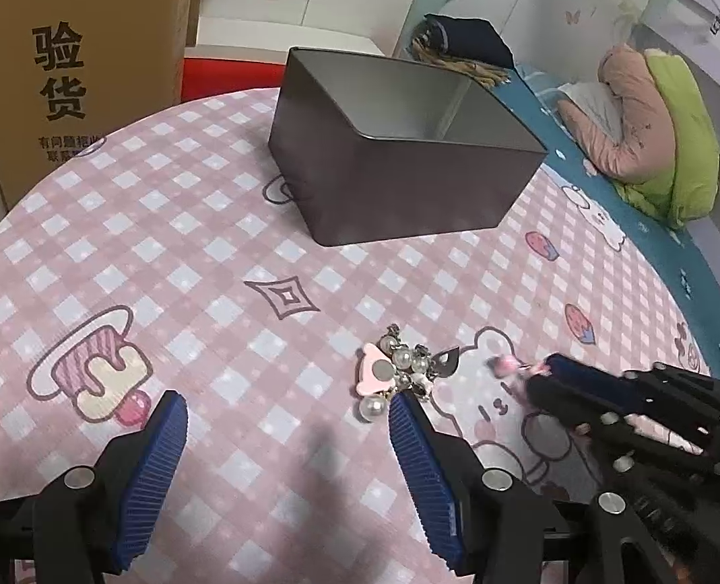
Is the open grey metal box at x=398, y=146 more distant from the camera than 80 millimetres? Answer yes or no. yes
Find the distance between point x=429, y=558 and the camera. Roughly is fine. Say it as you would aloud. one hundred forty millimetres
Looking at this photo, is point x=220, y=90 farther from the camera than point x=300, y=323? Answer yes or no. yes
Any idea how far the open grey metal box at x=398, y=146 is from the pink checked tablecloth at x=189, y=274? Roughly is fine. Say it as you would aloud. one hundred ten millimetres
Between the tall cardboard box at x=75, y=65 and point x=538, y=60, what's closest to the camera? the tall cardboard box at x=75, y=65
depth of point x=586, y=352 relative to the pink checked tablecloth at x=189, y=274, how much more
Roughly is fine. Say it as you would aloud. sixty-five millimetres
what depth is point x=622, y=229 at
Roughly is fine. Say it as you would aloud. one thousand ninety-two millimetres
Distance between point x=150, y=163 and point x=300, y=323 please
Roughly is fine. Say it as you would aloud. one hundred thirty-one millimetres
